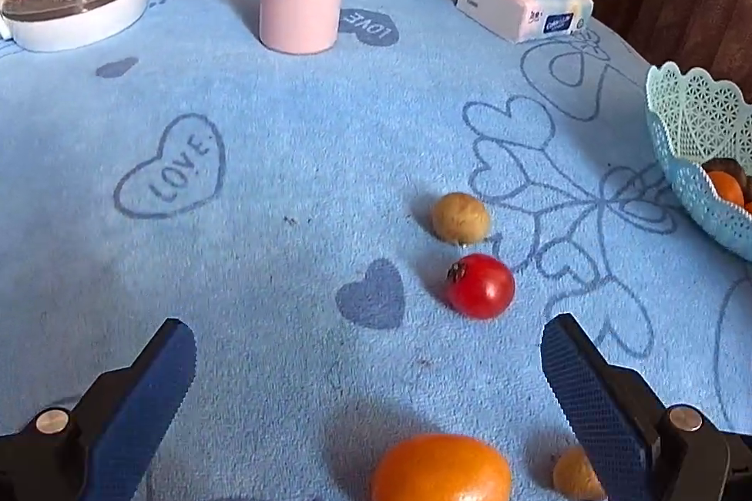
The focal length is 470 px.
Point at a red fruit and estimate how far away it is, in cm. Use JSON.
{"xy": [478, 281], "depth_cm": 19.0}
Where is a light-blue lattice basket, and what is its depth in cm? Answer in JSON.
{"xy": [700, 118], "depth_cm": 33.9}
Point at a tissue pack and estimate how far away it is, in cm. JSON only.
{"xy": [525, 0], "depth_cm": 40.5}
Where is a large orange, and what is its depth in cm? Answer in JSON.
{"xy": [439, 486], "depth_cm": 11.6}
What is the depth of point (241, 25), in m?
0.374
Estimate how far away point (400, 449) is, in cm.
13.1
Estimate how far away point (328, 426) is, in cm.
15.6
